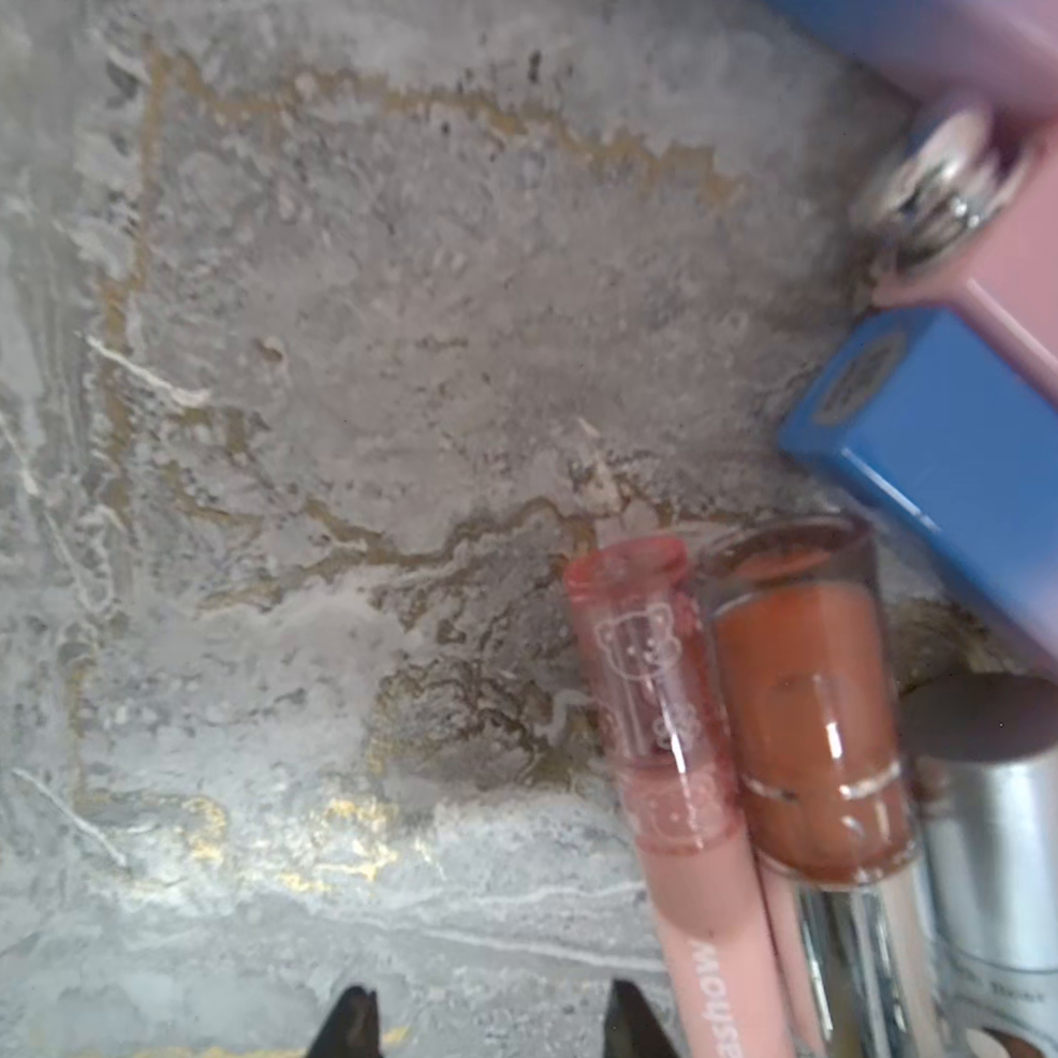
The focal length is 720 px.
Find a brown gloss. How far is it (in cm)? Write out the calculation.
Pixel: (812, 750)
Edges: (744, 814), (910, 788)
Size in the image = sqrt((910 - 744)^2 + (814 - 788)^2) = 168 px
Real size ≈ 2.3 cm
Depth = focal length * real size / size in the image = 720 * 2.3 / 168 = 9.9 cm
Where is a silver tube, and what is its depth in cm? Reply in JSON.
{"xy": [1024, 908], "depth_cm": 10.5}
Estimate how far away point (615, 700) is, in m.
0.10
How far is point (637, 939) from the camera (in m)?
0.13
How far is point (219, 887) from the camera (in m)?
0.12
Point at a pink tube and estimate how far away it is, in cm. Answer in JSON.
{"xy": [689, 831], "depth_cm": 10.4}
